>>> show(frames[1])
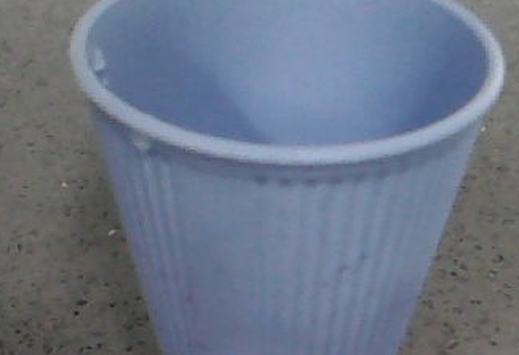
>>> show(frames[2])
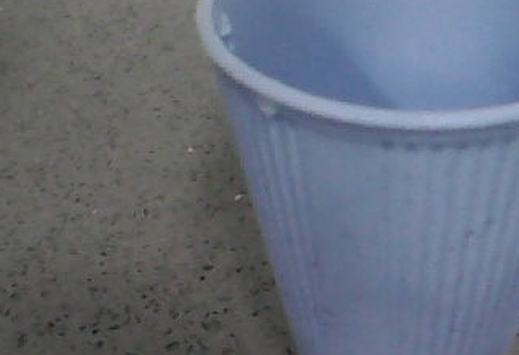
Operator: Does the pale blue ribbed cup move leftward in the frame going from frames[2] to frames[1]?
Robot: yes
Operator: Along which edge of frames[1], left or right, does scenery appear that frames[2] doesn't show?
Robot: right
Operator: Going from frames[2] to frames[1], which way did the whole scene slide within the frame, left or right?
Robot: left
